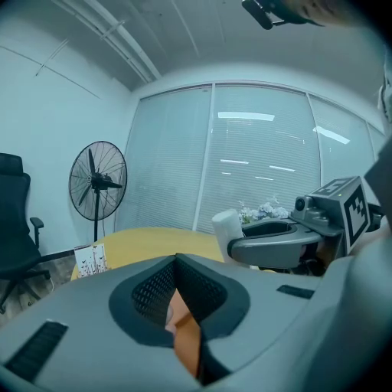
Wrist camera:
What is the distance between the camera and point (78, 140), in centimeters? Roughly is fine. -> 86
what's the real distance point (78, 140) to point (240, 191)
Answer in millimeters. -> 1854
